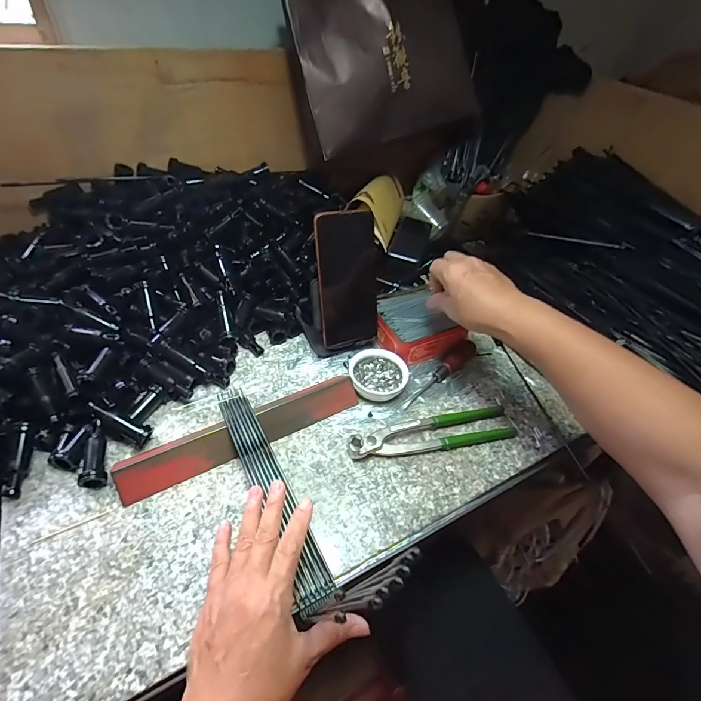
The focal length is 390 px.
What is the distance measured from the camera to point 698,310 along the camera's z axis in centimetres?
50.5

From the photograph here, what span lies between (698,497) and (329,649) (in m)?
0.294

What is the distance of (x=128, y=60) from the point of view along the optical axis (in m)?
0.512

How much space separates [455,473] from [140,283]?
1.425 feet

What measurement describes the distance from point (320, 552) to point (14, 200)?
0.654 meters

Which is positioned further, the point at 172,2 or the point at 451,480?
the point at 172,2

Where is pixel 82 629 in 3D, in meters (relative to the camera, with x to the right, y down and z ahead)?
(-0.208, 0.217, 0.302)

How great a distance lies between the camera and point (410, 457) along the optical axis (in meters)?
0.435

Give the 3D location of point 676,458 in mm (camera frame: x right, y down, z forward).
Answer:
(248, 82, 296)

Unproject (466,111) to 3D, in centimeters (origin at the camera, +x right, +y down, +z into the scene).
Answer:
(20.5, -42.4, 69.0)

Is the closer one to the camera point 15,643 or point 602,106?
point 15,643

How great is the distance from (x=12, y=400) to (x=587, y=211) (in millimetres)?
830

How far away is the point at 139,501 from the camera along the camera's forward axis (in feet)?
1.225

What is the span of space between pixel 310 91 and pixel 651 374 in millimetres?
544

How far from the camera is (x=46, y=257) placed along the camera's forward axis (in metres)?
0.509

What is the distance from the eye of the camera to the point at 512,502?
2.928ft

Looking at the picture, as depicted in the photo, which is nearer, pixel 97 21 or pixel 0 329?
pixel 0 329

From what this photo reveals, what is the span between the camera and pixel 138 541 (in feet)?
1.145

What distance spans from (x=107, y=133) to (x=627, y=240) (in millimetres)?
776

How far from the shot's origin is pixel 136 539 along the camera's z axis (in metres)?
0.350

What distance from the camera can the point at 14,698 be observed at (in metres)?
0.273

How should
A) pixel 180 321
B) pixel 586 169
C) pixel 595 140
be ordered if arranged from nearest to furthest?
pixel 180 321, pixel 586 169, pixel 595 140

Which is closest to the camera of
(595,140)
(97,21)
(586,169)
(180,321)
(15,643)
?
(15,643)
